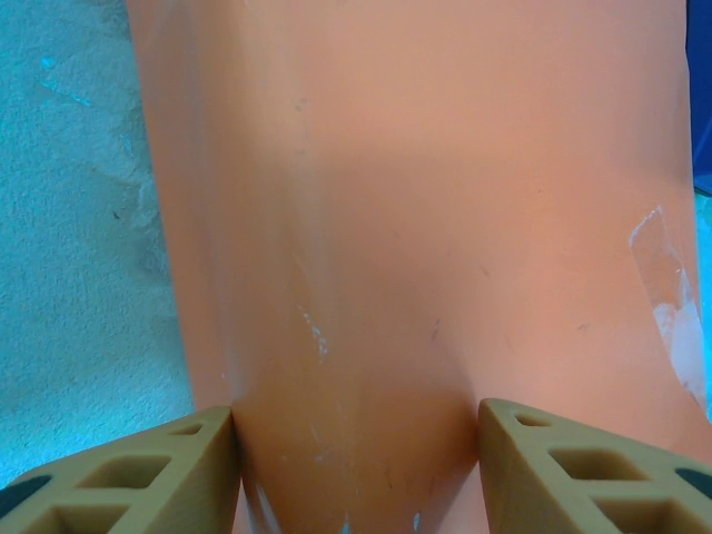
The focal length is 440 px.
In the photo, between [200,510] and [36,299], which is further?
[36,299]

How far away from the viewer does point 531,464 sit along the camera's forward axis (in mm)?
65

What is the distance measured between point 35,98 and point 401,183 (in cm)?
9.2

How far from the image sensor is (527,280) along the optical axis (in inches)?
4.36

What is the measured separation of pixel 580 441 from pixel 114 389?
0.110 meters

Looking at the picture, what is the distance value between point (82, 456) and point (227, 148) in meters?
0.057

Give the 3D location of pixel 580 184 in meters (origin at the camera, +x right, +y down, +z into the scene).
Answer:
(0.067, -0.023, 0.126)

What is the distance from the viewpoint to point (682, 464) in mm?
64

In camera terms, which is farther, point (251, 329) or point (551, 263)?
point (551, 263)

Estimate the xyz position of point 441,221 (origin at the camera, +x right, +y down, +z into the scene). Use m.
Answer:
(0.019, -0.009, 0.093)

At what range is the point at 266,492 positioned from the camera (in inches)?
3.14

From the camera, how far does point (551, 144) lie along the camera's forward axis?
119 millimetres

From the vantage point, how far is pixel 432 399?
86mm

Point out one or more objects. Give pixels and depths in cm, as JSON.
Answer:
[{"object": "paper", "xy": [423, 223], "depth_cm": 9.0}]

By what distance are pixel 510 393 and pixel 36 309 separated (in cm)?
11.7

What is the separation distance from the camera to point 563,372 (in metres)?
0.118

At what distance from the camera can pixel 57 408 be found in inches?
4.23

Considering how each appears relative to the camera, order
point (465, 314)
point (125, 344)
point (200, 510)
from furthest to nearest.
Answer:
point (125, 344)
point (465, 314)
point (200, 510)
